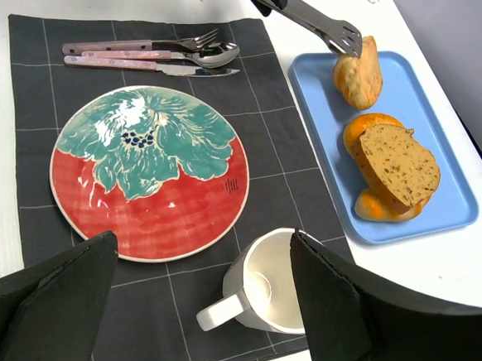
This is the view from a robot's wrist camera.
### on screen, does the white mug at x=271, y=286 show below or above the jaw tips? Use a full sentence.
The white mug at x=271, y=286 appears below the jaw tips in the image.

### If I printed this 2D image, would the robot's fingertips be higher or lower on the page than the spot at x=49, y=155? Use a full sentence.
The robot's fingertips are lower in the 2D image.

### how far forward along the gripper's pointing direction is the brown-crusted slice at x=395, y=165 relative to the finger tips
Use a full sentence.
The fingertips would come level with the brown-crusted slice at x=395, y=165 after a forward move of 20.4 cm.

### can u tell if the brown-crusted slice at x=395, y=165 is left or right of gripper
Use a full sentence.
The brown-crusted slice at x=395, y=165 lies to the gripper's right.

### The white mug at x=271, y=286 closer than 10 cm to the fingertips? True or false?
False.

